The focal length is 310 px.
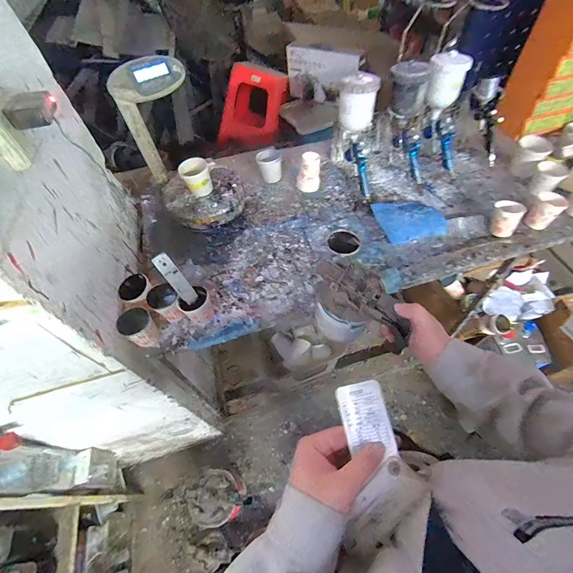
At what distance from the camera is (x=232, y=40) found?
5.337 feet

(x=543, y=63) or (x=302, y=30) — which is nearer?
(x=543, y=63)

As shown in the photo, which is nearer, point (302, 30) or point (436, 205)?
point (436, 205)

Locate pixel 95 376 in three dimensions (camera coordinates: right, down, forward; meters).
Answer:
(-0.383, 0.180, 0.658)

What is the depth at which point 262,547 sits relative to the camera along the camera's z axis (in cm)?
29.9

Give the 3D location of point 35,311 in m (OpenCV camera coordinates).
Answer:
(-0.356, 0.034, 0.466)

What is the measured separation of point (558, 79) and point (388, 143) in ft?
1.561

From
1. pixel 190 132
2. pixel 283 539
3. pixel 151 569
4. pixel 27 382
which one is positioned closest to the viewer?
pixel 283 539

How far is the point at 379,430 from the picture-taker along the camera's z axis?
337 millimetres

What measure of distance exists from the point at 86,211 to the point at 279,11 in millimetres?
2467

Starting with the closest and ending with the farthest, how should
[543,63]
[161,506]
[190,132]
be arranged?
[543,63], [161,506], [190,132]

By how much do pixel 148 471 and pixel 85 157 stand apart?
1183 mm

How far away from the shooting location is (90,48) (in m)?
1.347

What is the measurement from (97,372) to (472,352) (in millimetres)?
678

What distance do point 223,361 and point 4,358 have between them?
0.966m

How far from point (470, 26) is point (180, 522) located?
6.211 ft

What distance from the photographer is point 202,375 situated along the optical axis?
1177 mm

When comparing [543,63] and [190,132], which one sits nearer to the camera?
[543,63]

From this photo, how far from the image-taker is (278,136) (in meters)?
1.626

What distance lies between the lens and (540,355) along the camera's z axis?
1.086 m

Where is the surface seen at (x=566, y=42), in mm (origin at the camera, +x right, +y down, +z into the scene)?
(691, -601, 716)

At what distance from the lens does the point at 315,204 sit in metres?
0.908

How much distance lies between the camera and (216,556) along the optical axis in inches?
38.61
